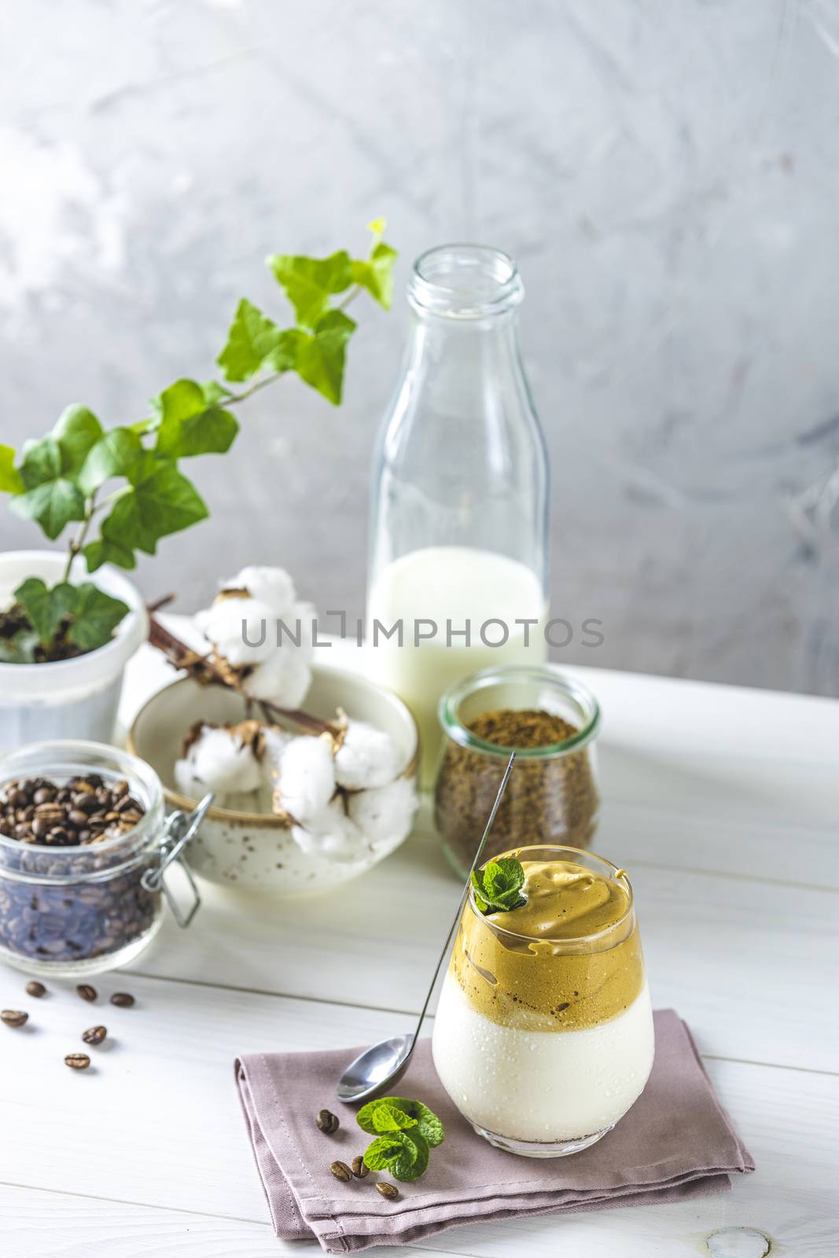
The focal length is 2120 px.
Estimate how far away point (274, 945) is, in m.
0.952
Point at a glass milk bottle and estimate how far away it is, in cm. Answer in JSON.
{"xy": [458, 494], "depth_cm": 103.1}
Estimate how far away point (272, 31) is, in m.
1.333
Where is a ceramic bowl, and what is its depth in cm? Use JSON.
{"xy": [264, 833], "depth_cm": 93.8}
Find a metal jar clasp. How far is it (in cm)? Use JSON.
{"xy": [172, 852], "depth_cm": 91.8}
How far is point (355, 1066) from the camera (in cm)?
87.6
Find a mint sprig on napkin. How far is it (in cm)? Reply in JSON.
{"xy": [400, 1136], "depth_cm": 82.7}
